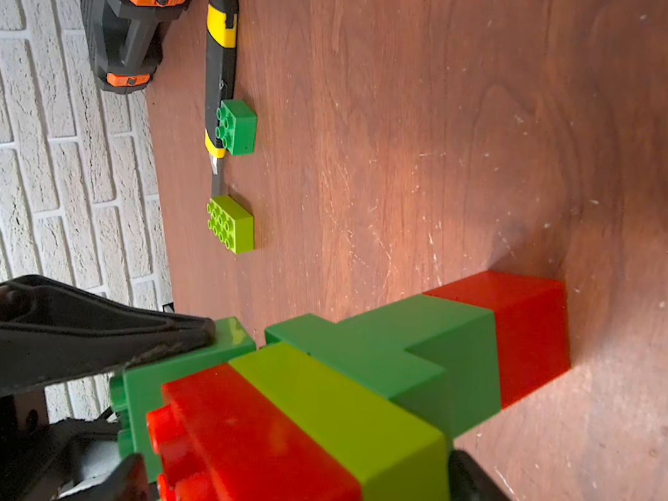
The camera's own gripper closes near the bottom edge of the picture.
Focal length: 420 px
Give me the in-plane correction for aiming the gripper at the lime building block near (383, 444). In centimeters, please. right: 1.5 / up: 2.1
